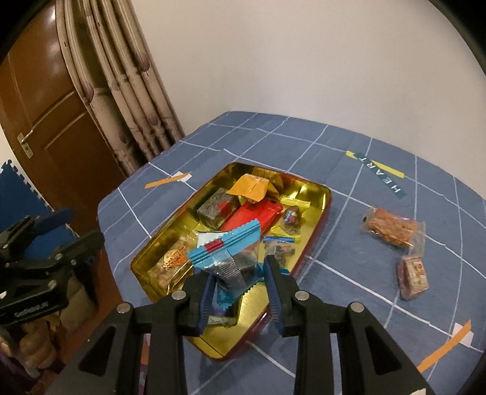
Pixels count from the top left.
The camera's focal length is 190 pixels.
Towing the grey block at pixel (214, 210) and the blue-wrapped snack away from the lens together, is the grey block at pixel (214, 210) the trailing one?
Options: no | yes
-> no
Is the pixel column number of the gold tin at pixel (319, 186) lower than that of the image's centre column?
Options: yes | no
-> no
Could the gripper sweep through the whole left half of the photo and hit the part of the gold tin at pixel (319, 186)?
Options: yes | no
-> no
